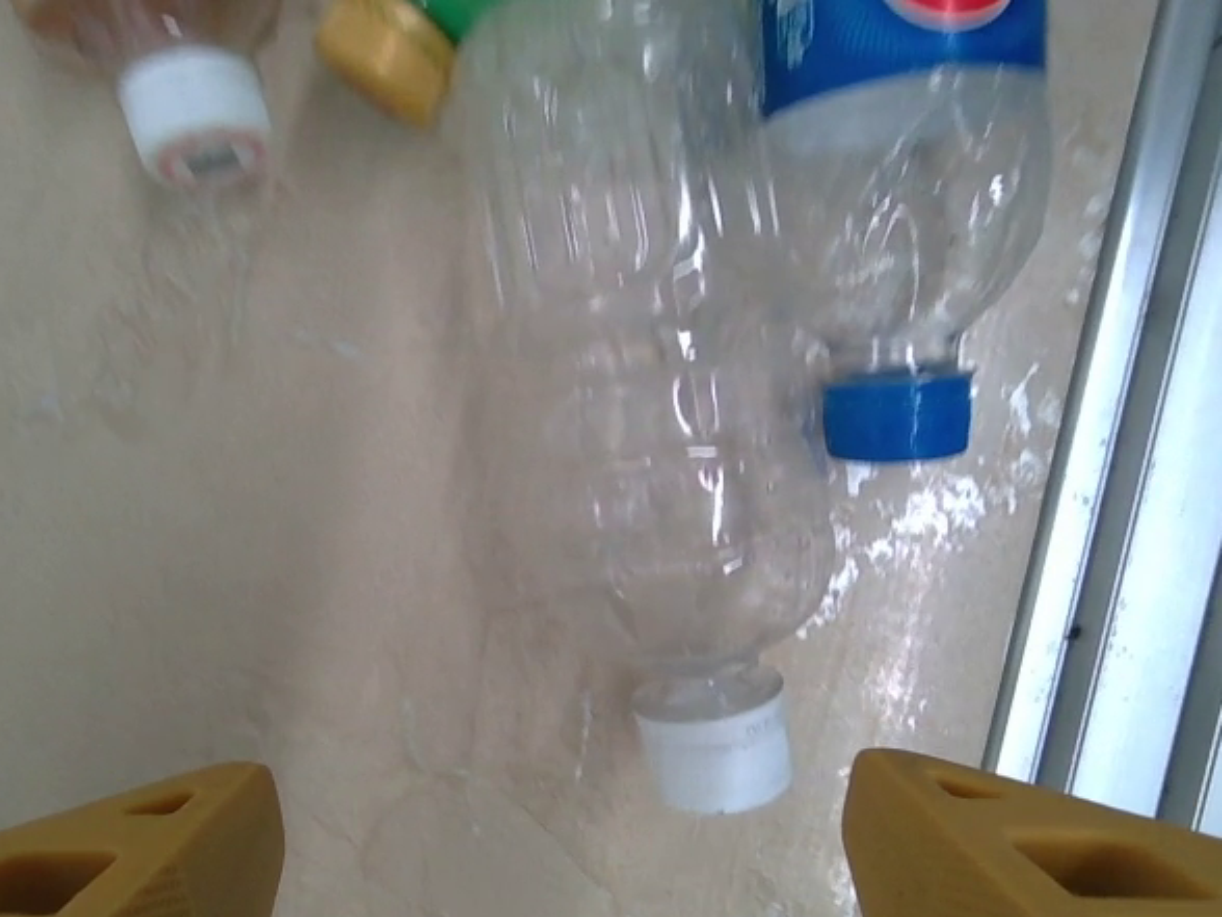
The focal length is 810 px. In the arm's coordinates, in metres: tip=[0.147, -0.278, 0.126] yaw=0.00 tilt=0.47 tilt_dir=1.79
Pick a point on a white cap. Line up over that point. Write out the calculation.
White cap: at (718, 751)
Going straight down, the gripper lands at: (597, 648)
Offset right in the picture ≈ 0.025 m
Offset up in the picture ≈ -0.016 m
Picture right, in the arm's axes = (cos(yaw), sin(yaw)) = (cos(0.00), sin(0.00)) = (1.000, 0.000)
Picture up, in the arm's axes = (-sin(yaw), cos(yaw)) = (0.000, 1.000)
Move = offset right × picture right + offset up × picture up = 0.025 × (1.000, 0.000) + (-0.016) × (0.000, 1.000) = (0.025, -0.016) m
Target = tip + move = (0.147, -0.278) + (0.025, -0.016) = (0.172, -0.294) m
Length of the move = √(0.025² + (-0.016)²) = 0.030 m
Lined up before moving (within 0.02 m)? 0.030 ≥ 0.02, so no
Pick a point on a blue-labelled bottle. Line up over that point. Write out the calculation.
Blue-labelled bottle: at (900, 125)
Going straight down, the gripper lands at: (597, 648)
Offset right in the picture ≈ 0.058 m
Offset up in the picture ≈ 0.105 m
Picture right, in the arm's axes = (cos(yaw), sin(yaw)) = (cos(0.00), sin(0.00)) = (1.000, 0.000)
Picture up, in the arm's axes = (-sin(yaw), cos(yaw)) = (0.000, 1.000)
Move = offset right × picture right + offset up × picture up = 0.058 × (1.000, 0.000) + 0.105 × (0.000, 1.000) = (0.058, 0.105) m
Target = tip + move = (0.147, -0.278) + (0.058, 0.105) = (0.205, -0.173) m
Length of the move = √(0.058² + 0.105²) = 0.120 m
Lined up before moving (within 0.02 m)? 0.120 ≥ 0.02, so no
